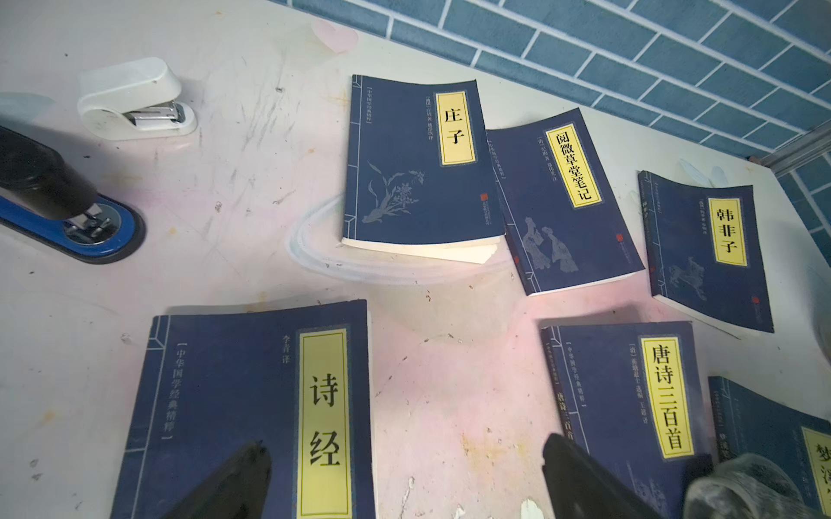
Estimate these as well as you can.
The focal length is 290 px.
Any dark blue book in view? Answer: yes
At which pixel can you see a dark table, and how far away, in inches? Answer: no dark table visible
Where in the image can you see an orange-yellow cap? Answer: can't see any orange-yellow cap
